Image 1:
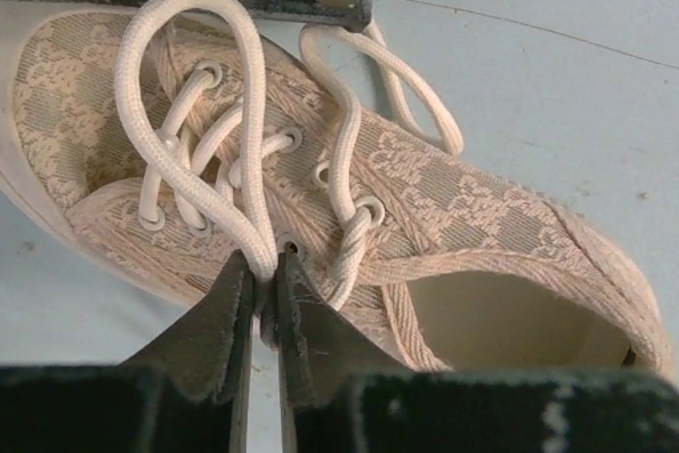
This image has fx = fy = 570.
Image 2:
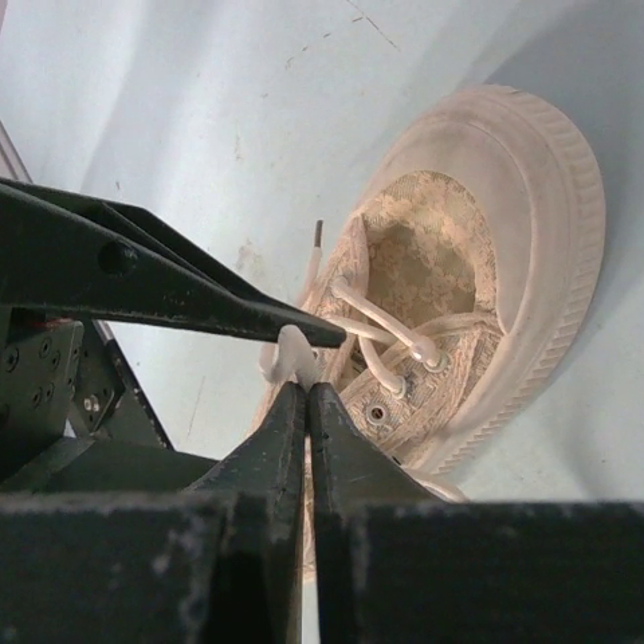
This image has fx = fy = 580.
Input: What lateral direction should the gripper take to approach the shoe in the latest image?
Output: Right
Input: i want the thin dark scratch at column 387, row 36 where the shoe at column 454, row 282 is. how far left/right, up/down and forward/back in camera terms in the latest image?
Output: Right by 0.020 m; down by 0.118 m; back by 0.044 m
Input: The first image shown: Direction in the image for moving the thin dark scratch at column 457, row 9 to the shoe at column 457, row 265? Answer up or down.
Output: Down
